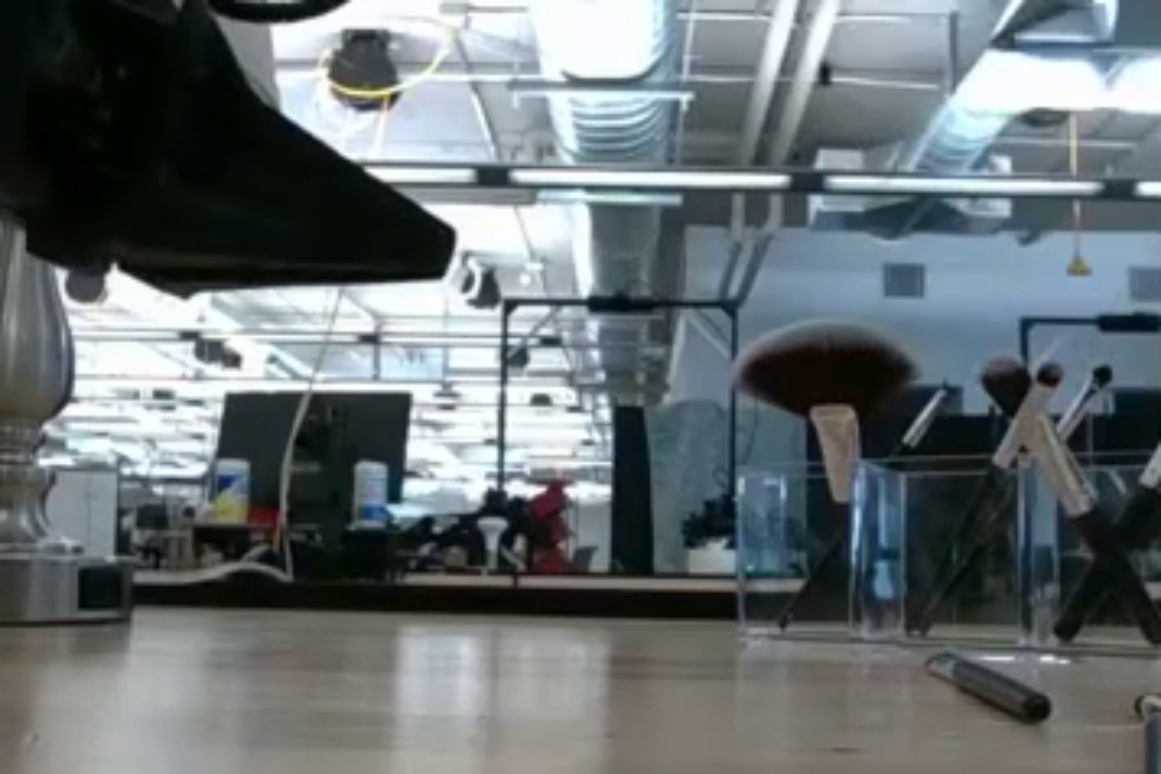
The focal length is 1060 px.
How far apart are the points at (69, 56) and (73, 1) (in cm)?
4.2
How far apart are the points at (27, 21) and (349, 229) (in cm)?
9.0
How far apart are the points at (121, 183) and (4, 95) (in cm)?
5.0
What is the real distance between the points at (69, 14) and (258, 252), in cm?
6.5
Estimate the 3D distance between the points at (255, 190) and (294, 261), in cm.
1.9
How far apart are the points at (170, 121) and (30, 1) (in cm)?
5.6
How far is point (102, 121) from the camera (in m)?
0.22
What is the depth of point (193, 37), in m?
0.23
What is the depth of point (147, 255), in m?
0.24
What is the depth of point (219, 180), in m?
0.25
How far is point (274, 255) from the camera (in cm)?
25.0
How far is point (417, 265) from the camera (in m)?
0.27
